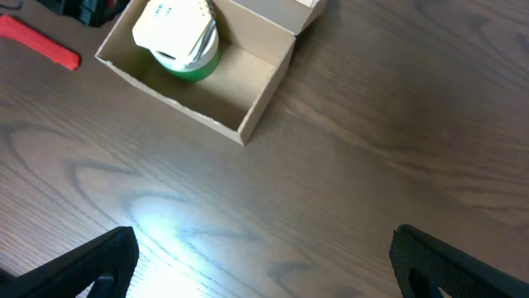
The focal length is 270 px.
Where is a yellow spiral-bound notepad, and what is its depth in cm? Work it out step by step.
Pixel: (173, 24)
Opposite edges: (133, 28), (207, 28)
Apparent size = 207 − 133 = 74 px
Real size ≈ 8.8 cm
Distance = focal length × real size / apparent size = 270 × 8.8 / 74 = 32.1 cm
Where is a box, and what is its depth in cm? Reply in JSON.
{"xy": [225, 100], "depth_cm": 40.0}
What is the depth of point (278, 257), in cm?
37.5
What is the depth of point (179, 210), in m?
0.380
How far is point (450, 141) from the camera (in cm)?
39.8
